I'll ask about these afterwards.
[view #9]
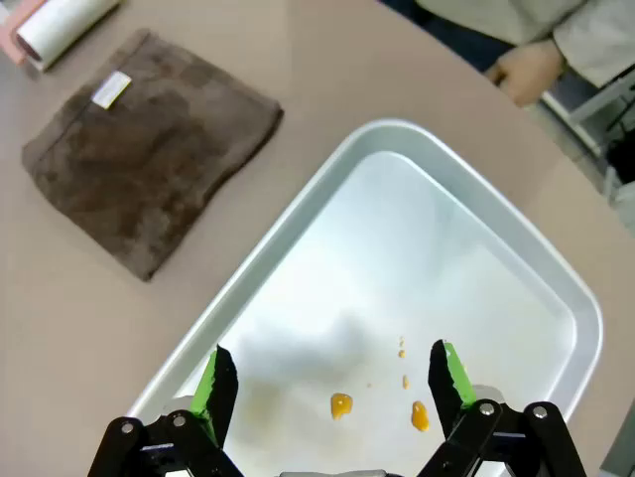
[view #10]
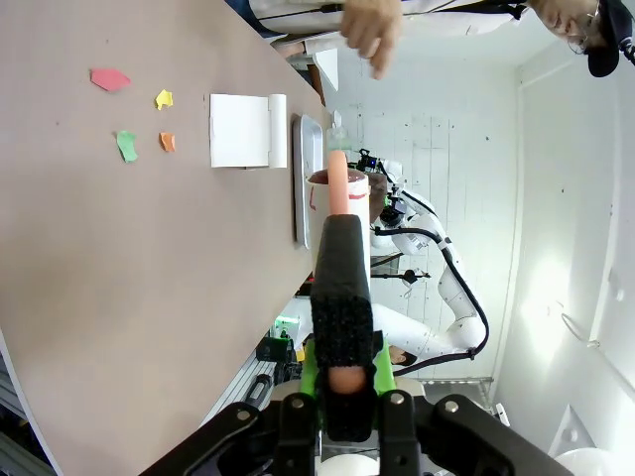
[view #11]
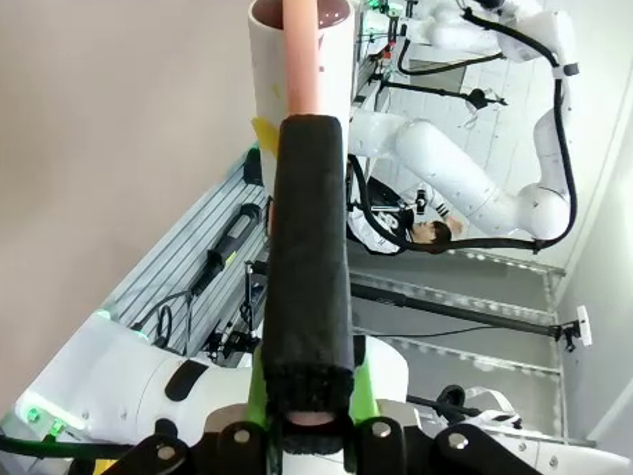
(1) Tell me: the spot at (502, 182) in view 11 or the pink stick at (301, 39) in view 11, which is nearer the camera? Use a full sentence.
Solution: Between the pink stick at (301, 39) in view 11 and the spot at (502, 182) in view 11, the nearer to the camera turns out to be the pink stick at (301, 39) in view 11.
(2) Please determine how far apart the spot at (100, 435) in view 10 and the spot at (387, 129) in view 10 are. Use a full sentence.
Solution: The spot at (100, 435) in view 10 and the spot at (387, 129) in view 10 sit about 3.974 metres from each other.
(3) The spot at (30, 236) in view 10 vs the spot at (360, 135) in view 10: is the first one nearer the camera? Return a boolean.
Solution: True
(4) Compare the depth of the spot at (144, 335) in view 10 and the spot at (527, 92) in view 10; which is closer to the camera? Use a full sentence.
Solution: Between the spot at (144, 335) in view 10 and the spot at (527, 92) in view 10, the one closer to the camera is the spot at (144, 335) in view 10.
